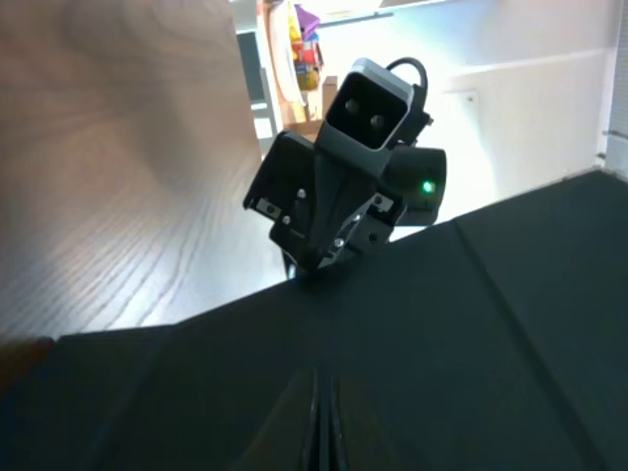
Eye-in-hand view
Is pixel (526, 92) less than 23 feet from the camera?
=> yes
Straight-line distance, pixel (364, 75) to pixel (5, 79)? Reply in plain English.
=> That's roughly 0.7 feet.
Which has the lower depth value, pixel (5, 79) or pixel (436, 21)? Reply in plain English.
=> Pixel (5, 79) sits closer.
